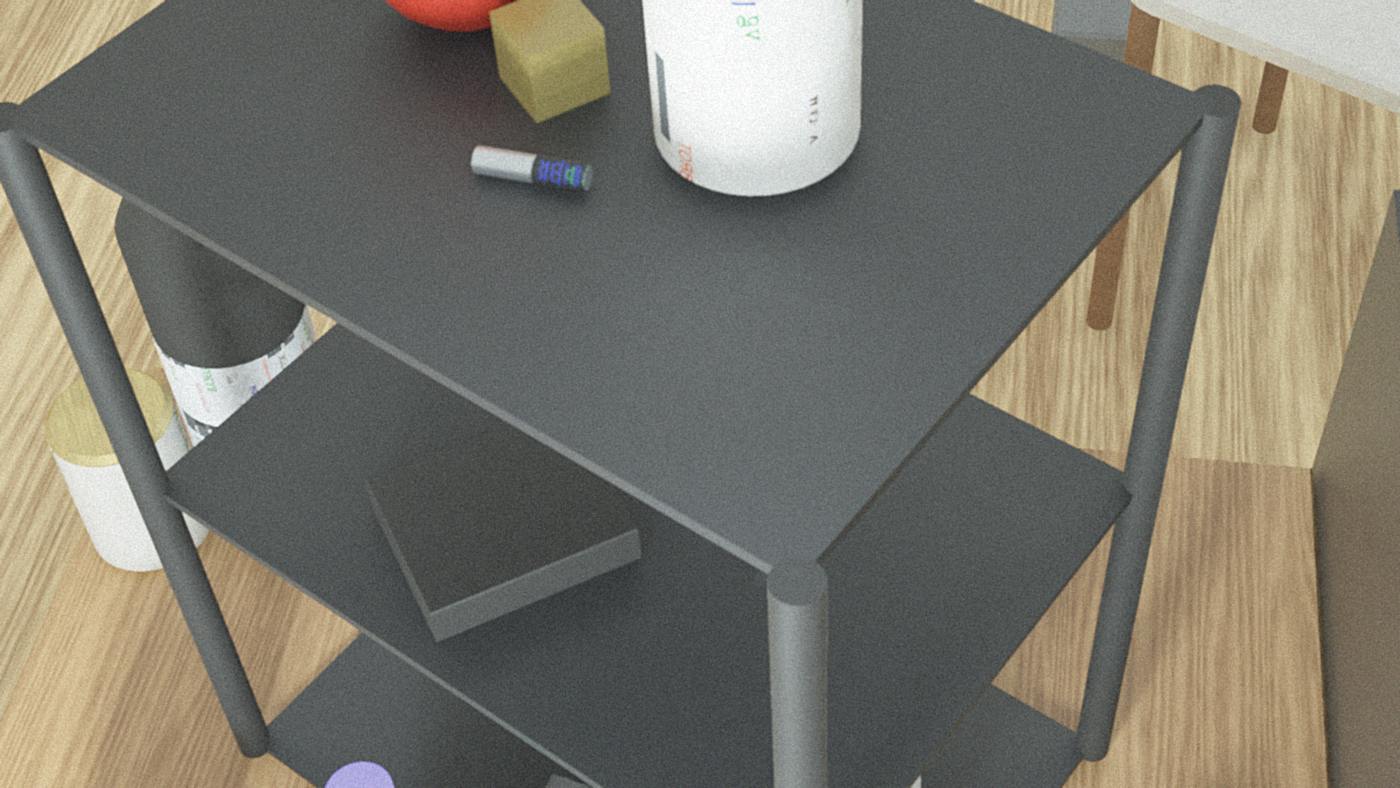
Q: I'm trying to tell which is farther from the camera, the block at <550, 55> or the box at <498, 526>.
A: the box
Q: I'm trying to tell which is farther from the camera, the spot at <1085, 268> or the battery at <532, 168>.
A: the spot at <1085, 268>
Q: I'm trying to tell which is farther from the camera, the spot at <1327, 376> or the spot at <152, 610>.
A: the spot at <1327, 376>
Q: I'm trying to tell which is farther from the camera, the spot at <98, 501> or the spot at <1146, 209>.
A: the spot at <1146, 209>
